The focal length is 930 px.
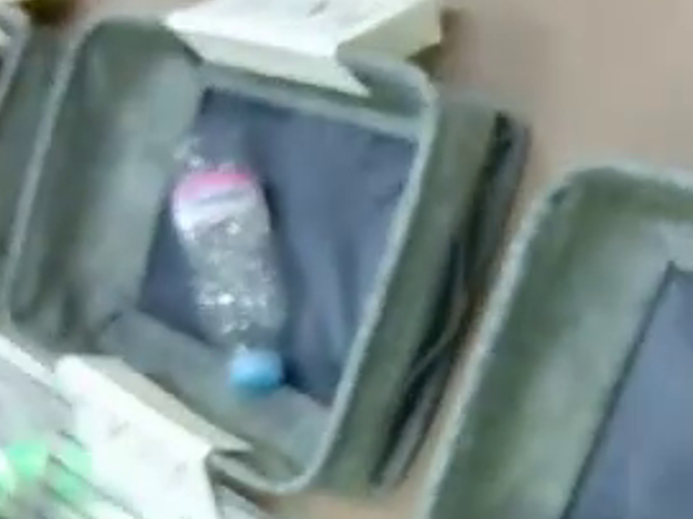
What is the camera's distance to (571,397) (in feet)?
1.46

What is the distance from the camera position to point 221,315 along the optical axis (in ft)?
1.81

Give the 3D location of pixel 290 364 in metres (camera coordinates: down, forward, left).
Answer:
(0.063, 0.562, 0.034)

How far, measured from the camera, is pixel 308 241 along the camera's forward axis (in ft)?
1.85

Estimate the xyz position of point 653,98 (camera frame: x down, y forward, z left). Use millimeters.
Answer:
(-87, 473, -161)

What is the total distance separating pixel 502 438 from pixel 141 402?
0.21 m

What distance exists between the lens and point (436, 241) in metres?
0.45

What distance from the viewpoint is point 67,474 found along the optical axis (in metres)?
0.85

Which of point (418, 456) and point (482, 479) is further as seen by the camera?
point (418, 456)

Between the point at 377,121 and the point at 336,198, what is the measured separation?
52 millimetres

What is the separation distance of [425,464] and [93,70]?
0.33m

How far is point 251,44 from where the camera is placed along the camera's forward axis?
0.49 meters

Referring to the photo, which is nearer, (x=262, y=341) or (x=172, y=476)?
(x=172, y=476)

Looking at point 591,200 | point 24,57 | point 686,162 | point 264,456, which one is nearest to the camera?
point 591,200

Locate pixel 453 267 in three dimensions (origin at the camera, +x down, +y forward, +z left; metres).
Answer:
(0.004, 0.475, -0.055)

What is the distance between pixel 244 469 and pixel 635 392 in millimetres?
202

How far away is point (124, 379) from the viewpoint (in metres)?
0.55

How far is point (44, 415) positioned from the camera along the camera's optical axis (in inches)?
34.64

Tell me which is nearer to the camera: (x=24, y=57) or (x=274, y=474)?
(x=274, y=474)

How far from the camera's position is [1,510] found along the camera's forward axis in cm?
86.9

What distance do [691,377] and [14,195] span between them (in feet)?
1.55

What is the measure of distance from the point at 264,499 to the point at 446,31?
1.007 feet

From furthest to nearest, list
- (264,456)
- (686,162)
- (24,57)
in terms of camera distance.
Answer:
(24,57), (264,456), (686,162)
